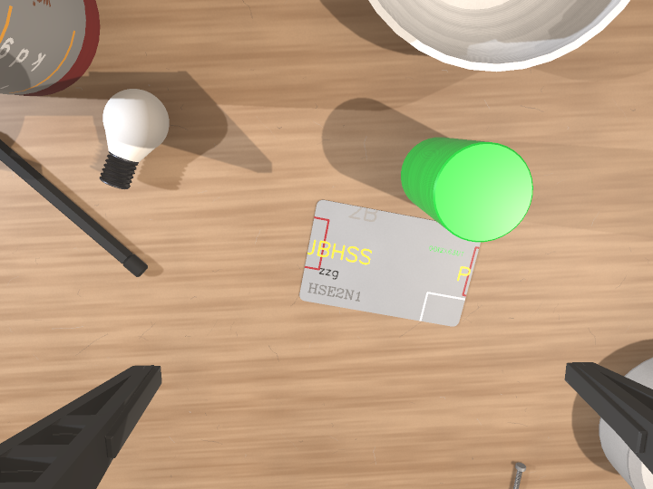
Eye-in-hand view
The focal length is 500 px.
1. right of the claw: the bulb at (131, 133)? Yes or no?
No.
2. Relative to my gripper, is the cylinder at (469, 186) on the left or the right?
Right.
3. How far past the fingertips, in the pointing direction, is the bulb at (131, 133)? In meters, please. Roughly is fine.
0.12 meters.
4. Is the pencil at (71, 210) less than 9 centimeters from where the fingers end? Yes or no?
No.
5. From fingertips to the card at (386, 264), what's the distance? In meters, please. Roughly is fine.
0.15 meters.
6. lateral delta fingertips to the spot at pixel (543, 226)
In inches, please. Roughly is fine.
Right by 4 inches.
